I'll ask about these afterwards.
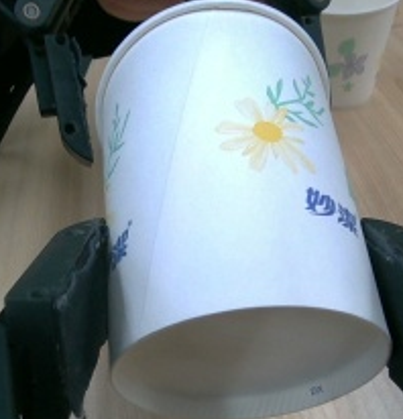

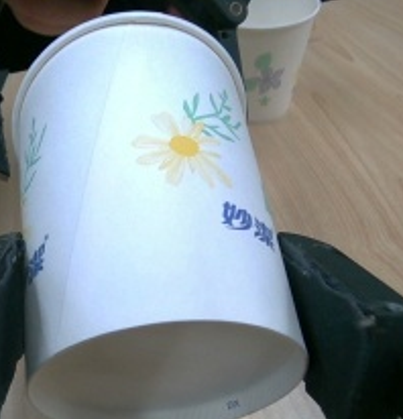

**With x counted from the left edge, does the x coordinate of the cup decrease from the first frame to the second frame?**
yes

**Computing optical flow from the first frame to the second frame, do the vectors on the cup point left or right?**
left

